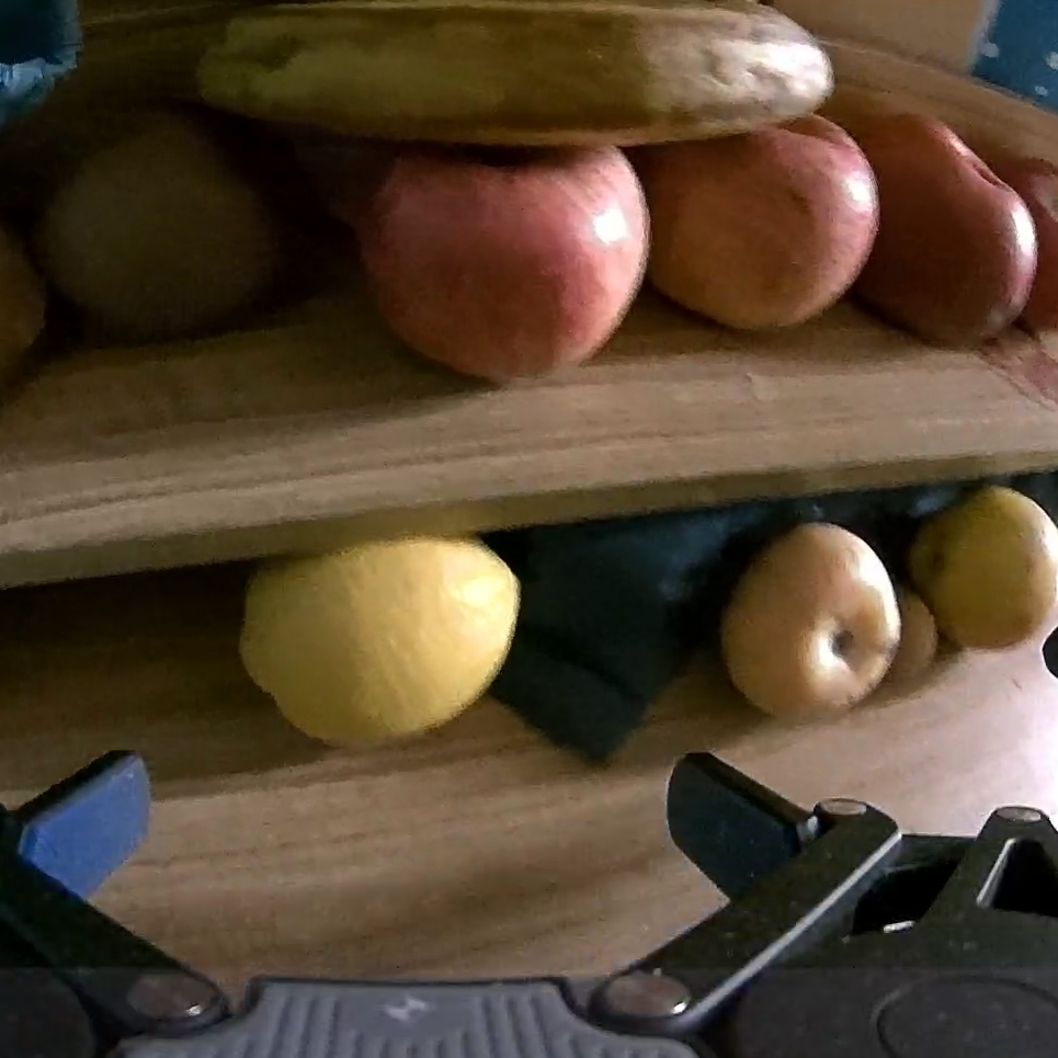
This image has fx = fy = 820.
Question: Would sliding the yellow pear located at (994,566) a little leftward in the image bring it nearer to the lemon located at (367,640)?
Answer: yes

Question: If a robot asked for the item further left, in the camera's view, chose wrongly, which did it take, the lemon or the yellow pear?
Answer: the yellow pear

